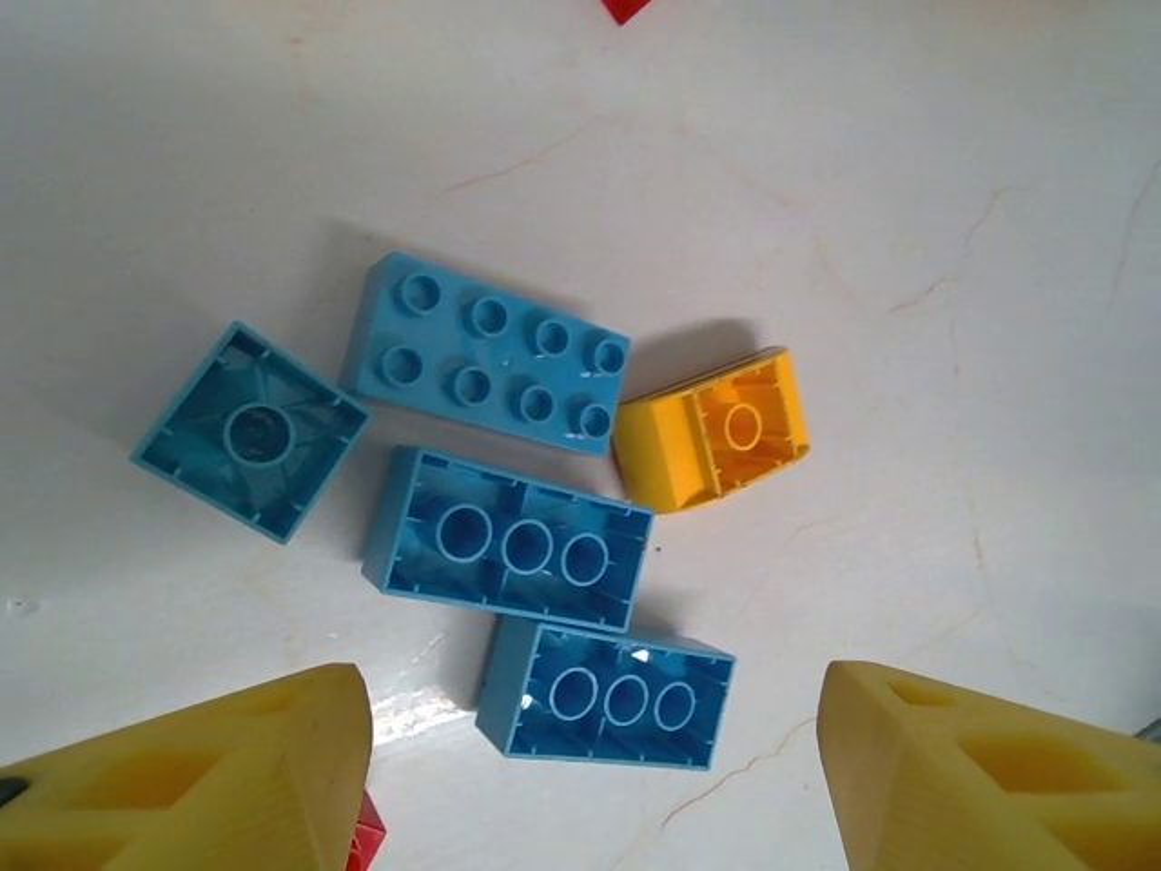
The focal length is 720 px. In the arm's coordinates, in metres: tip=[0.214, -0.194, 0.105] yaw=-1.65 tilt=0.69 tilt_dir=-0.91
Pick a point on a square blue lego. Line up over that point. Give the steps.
Square blue lego: at (251, 430)
Going straight down, the gripper lands at: (427, 599)
Gap right in the picture ≈ -0.034 m
Gap up in the picture ≈ 0.035 m
Picture right, in the arm's axes = (cos(yaw), sin(yaw)) = (cos(-1.65), sin(-1.65)) = (-0.079, -0.997)
Picture up, in the arm's axes = (-sin(yaw), cos(yaw)) = (0.997, -0.079)
Move = gap right * picture right + gap up * picture up = -0.034 * (-0.079, -0.997) + 0.035 * (0.997, -0.079) = (0.038, 0.031) m
Target = tip + move = (0.214, -0.194) + (0.038, 0.031) = (0.252, -0.163) m
Distance to move = sqrt(0.038^2 + 0.031^2) = 0.049 m
Already lined up (within 0.02 m)? 0.049 >= 0.02, so no
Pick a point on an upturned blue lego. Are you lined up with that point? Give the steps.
Upturned blue lego: at (608, 695)
Going straight down, the gripper lands at: (427, 599)
Gap right in the picture ≈ 0.046 m
Gap up in the picture ≈ -0.031 m
Picture right, in the arm's axes = (cos(yaw), sin(yaw)) = (cos(-1.65), sin(-1.65)) = (-0.079, -0.997)
Picture up, in the arm's axes = (-sin(yaw), cos(yaw)) = (0.997, -0.079)
Move = gap right * picture right + gap up * picture up = 0.046 * (-0.079, -0.997) + (-0.031) * (0.997, -0.079) = (-0.035, -0.043) m
Target = tip + move = (0.214, -0.194) + (-0.035, -0.043) = (0.179, -0.237) m
Distance to move = sqrt((-0.035)^2 + (-0.043)^2) = 0.055 m
Lined up (within 0.02 m)? 0.055 >= 0.02, so no
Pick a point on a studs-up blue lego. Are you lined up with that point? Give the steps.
Studs-up blue lego: at (494, 352)
Going straight down, the gripper lands at: (427, 599)
Gap right in the picture ≈ 0.018 m
Gap up in the picture ≈ 0.053 m
Picture right, in the arm's axes = (cos(yaw), sin(yaw)) = (cos(-1.65), sin(-1.65)) = (-0.079, -0.997)
Picture up, in the arm's axes = (-sin(yaw), cos(yaw)) = (0.997, -0.079)
Move = gap right * picture right + gap up * picture up = 0.018 * (-0.079, -0.997) + 0.053 * (0.997, -0.079) = (0.051, -0.022) m
Target = tip + move = (0.214, -0.194) + (0.051, -0.022) = (0.265, -0.216) m
Distance to move = sqrt(0.051^2 + (-0.022)^2) = 0.056 m
Lined up (within 0.02 m)? 0.056 >= 0.02, so no
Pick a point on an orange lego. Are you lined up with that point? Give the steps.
Orange lego: at (712, 432)
Going straight down, the gripper lands at: (427, 599)
Gap right in the picture ≈ 0.083 m
Gap up in the picture ≈ 0.034 m
Picture right, in the arm's axes = (cos(yaw), sin(yaw)) = (cos(-1.65), sin(-1.65)) = (-0.079, -0.997)
Picture up, in the arm's axes = (-sin(yaw), cos(yaw)) = (0.997, -0.079)
Move = gap right * picture right + gap up * picture up = 0.083 * (-0.079, -0.997) + 0.034 * (0.997, -0.079) = (0.027, -0.085) m
Target = tip + move = (0.214, -0.194) + (0.027, -0.085) = (0.241, -0.279) m
Distance to move = sqrt(0.027^2 + (-0.085)^2) = 0.089 m
Lined up (within 0.02 m)? 0.089 >= 0.02, so no
